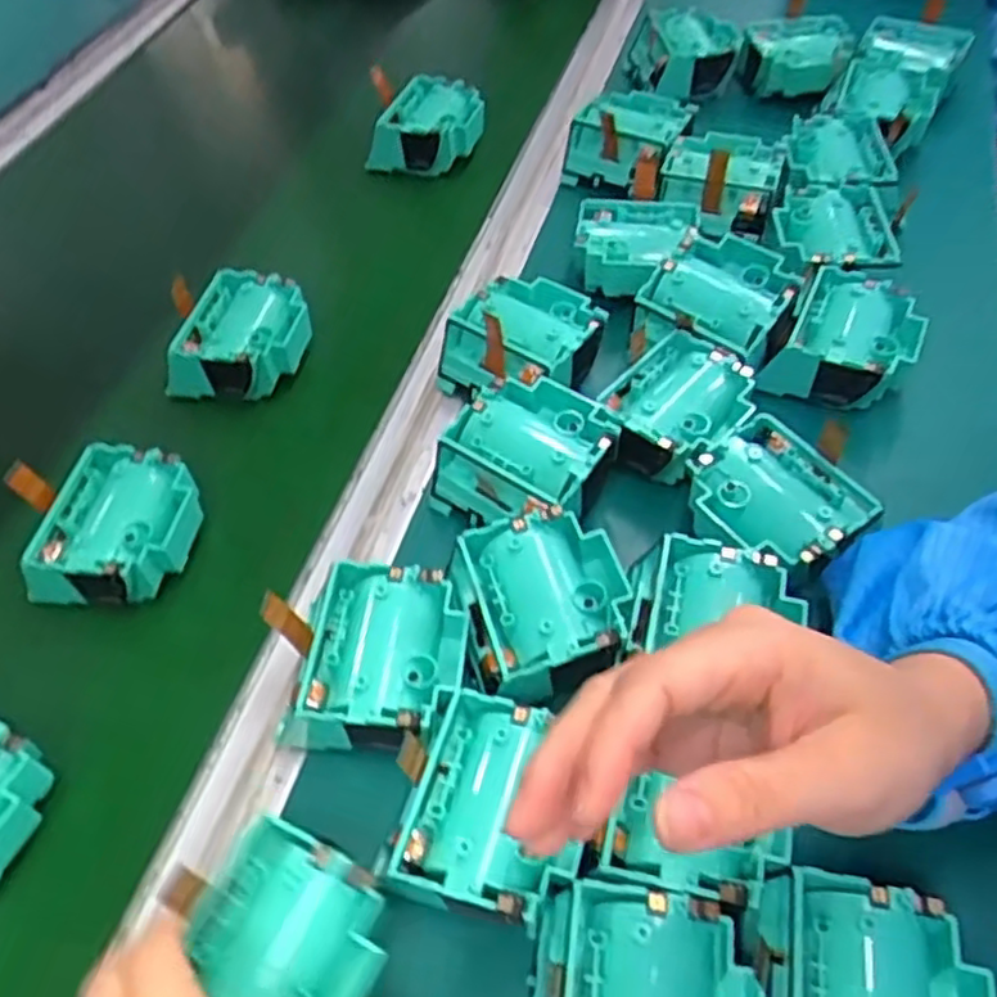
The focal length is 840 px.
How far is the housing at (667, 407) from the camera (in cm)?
43.9
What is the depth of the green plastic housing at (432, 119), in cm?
63.6
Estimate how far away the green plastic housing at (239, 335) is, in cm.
49.9
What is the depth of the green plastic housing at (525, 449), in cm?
42.7
